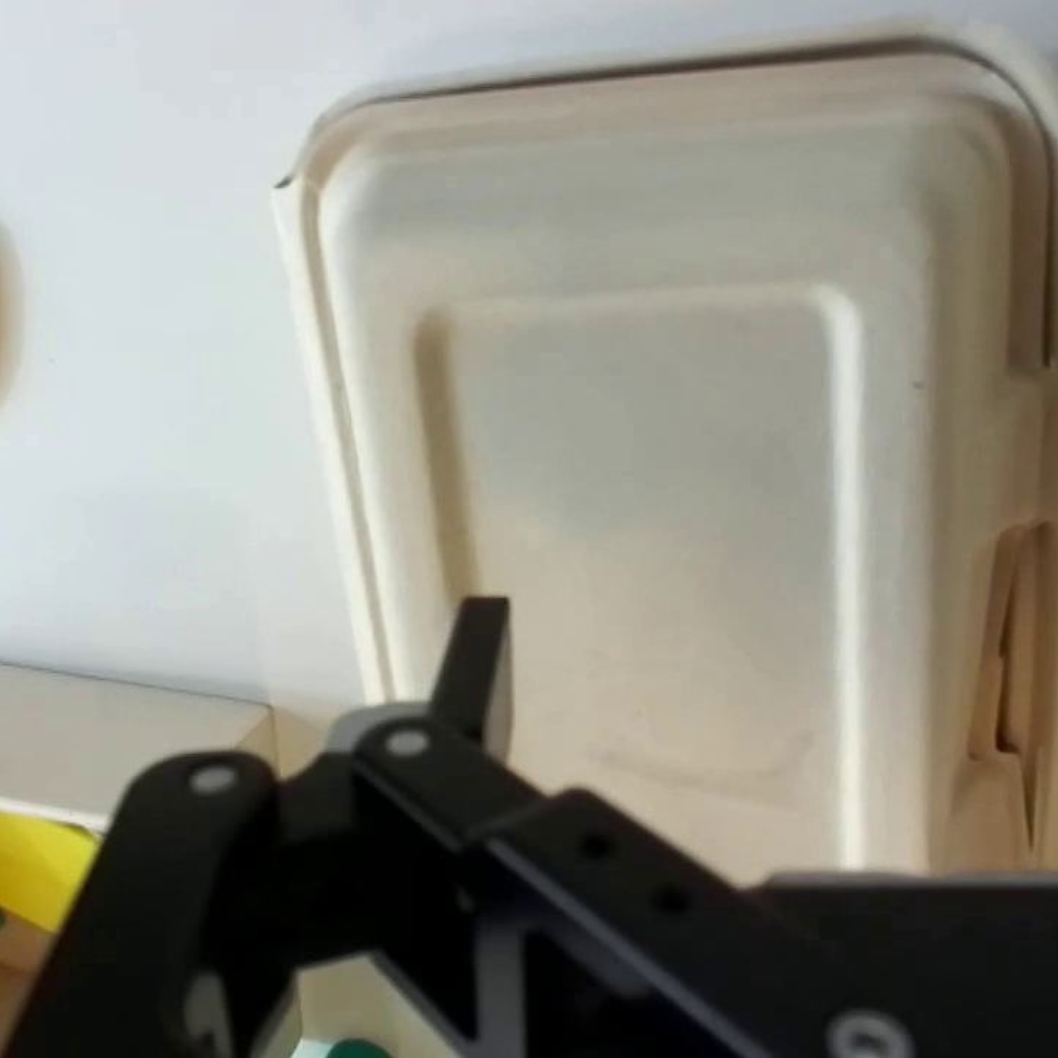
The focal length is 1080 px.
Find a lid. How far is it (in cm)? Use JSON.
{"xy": [667, 281], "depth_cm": 18.5}
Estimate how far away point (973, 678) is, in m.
0.22
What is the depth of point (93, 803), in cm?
28.2
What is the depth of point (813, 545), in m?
0.20
